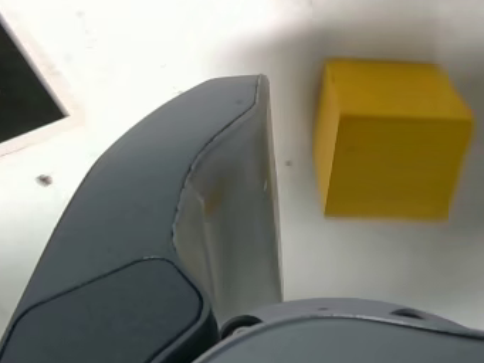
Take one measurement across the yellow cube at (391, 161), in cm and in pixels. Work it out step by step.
Real span ≈ 5.2 cm
Edge pixels: (388, 217), (397, 63)
Apparent span = sqrt((397 - 388)^2 + (217 - 63)^2) = 154 px
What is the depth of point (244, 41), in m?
0.187
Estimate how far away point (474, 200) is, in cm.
22.6
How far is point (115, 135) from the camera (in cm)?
20.6
